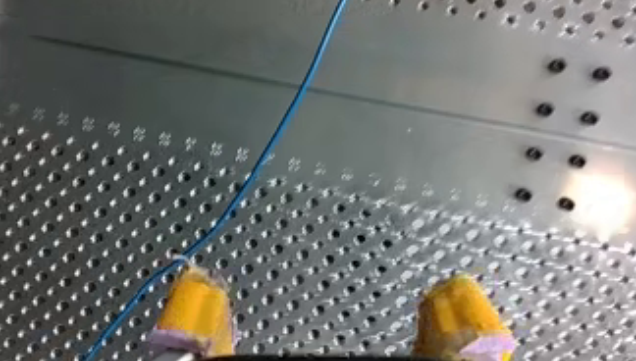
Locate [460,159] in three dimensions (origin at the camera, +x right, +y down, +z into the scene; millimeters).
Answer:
(102, -15, 424)

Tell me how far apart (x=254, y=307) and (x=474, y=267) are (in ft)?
0.553

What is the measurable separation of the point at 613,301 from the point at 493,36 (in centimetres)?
20.7

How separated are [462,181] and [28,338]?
36.2 cm

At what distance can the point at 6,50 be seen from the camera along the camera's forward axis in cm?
45.2

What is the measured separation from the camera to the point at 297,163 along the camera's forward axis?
1.434 feet

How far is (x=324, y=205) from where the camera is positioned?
17.23 inches

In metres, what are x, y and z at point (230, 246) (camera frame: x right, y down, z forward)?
(-0.066, 0.050, 0.448)

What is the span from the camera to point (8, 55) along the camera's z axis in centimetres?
45.3

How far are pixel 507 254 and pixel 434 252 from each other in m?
0.052

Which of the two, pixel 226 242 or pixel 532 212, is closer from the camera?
pixel 532 212

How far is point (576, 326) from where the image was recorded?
42.7 centimetres

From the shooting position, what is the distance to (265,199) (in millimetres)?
442

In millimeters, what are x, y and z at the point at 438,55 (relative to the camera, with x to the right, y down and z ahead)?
(85, -87, 419)

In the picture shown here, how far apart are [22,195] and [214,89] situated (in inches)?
6.85

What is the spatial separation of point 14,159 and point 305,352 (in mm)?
268

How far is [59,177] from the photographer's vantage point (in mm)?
460

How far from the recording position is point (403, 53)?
421mm

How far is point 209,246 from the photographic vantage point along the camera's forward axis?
450mm

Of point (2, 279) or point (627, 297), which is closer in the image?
point (627, 297)

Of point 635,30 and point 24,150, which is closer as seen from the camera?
point 635,30
